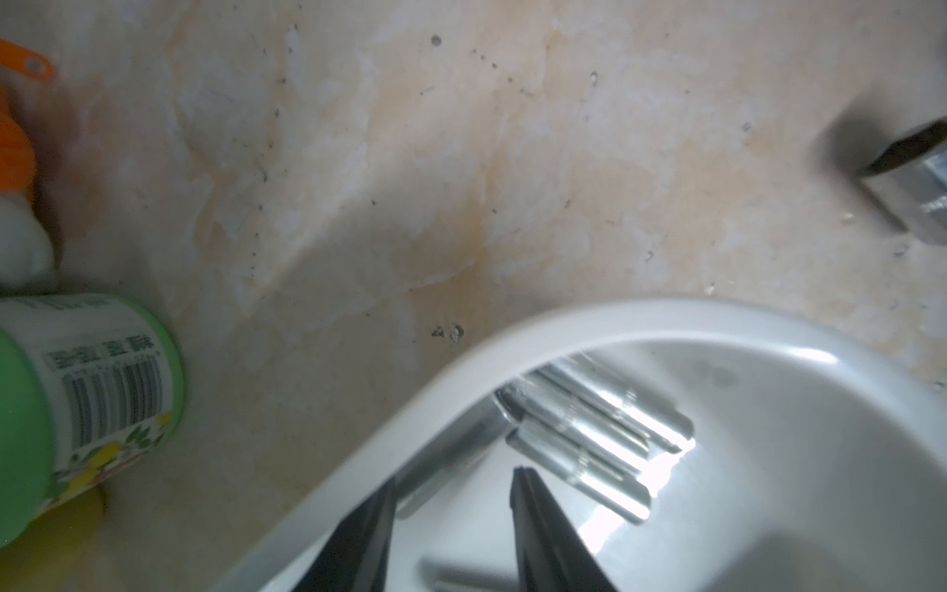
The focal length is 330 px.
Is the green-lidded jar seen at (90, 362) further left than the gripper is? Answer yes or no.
yes
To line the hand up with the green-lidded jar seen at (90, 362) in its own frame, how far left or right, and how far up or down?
11.3 cm to the left, 2.6 cm up
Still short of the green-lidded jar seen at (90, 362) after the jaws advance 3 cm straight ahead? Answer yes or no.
no
